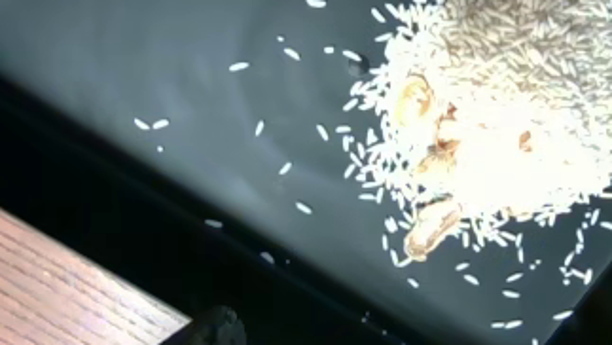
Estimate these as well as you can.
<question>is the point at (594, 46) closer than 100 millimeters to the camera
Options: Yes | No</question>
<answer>No</answer>
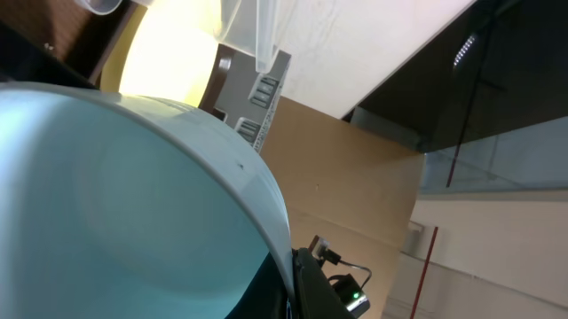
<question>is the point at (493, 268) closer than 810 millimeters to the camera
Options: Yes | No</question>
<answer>No</answer>
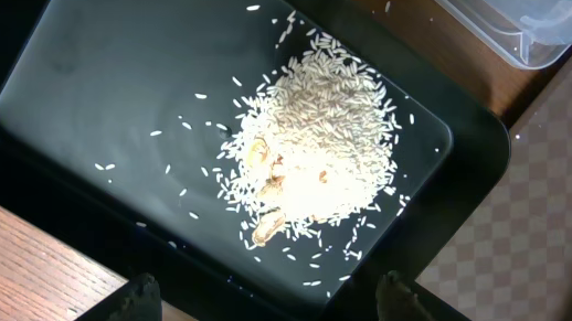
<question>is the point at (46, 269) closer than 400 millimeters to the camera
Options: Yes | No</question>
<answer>Yes</answer>
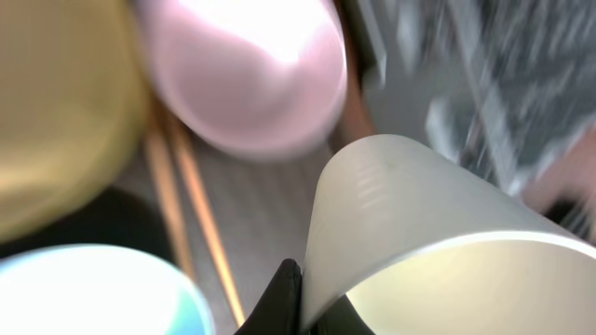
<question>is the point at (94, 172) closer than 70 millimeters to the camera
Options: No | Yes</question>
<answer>No</answer>
